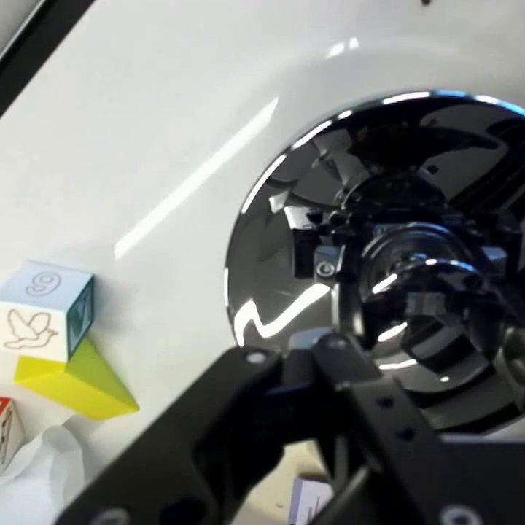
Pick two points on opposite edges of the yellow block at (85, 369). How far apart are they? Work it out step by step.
Actual size ≈ 3.6 cm
Endpoints: (67, 408), (96, 347)
Apparent size = √((96 − 67)² + (408 − 347)²) = 68 px
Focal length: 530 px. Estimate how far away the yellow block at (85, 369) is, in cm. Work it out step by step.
Depth = focal length × actual size ÷ apparent size = 530 × 3.6 ÷ 68 = 28.1 cm
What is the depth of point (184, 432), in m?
0.094
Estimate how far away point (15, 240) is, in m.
0.237
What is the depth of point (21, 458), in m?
0.276
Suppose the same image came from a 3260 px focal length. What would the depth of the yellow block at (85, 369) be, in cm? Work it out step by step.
Depth = focal length × actual size ÷ apparent size = 3260 × 3.6 ÷ 68 = 172.6 cm
